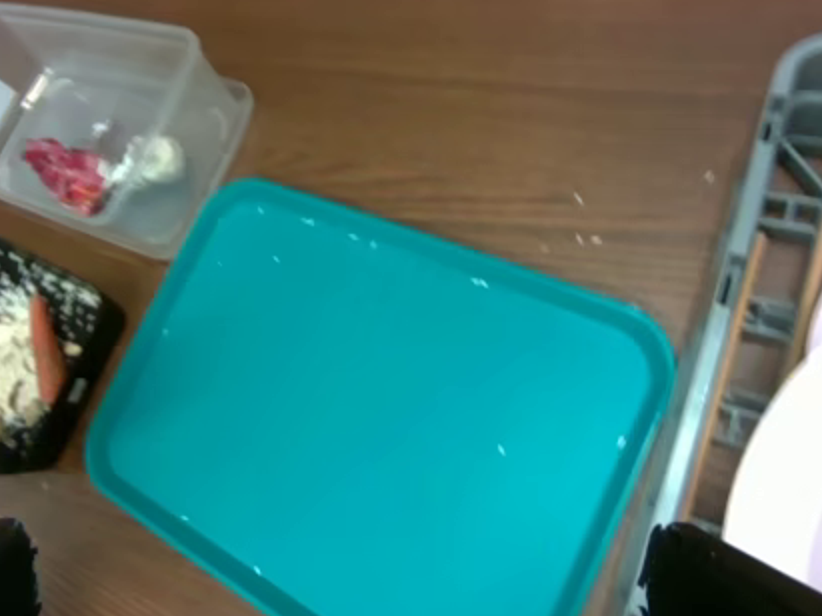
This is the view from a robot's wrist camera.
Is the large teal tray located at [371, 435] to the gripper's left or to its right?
Right.
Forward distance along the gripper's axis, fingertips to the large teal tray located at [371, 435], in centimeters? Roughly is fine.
That'd be 34 cm.
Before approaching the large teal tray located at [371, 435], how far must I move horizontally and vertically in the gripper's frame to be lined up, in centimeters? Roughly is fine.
The gripper should go 2 cm right and 21 cm down.
